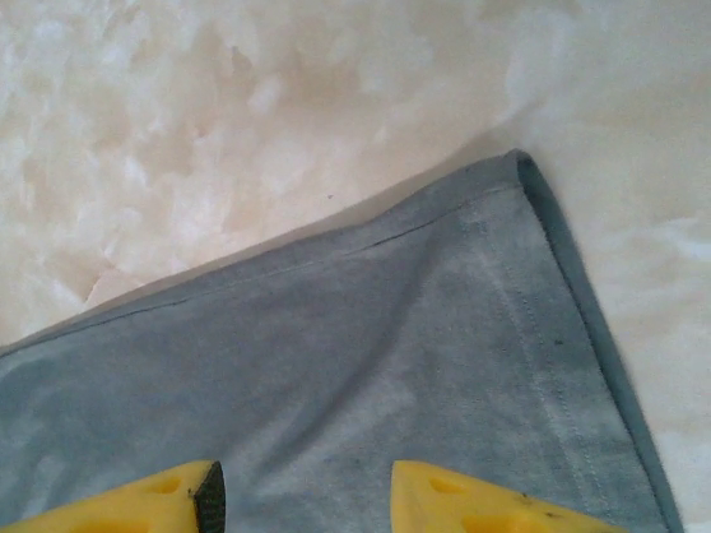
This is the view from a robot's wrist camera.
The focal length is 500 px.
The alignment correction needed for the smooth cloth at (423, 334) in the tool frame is 46 mm right and 25 mm down.
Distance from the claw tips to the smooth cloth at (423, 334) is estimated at 111 mm.
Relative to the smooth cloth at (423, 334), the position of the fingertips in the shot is lower.
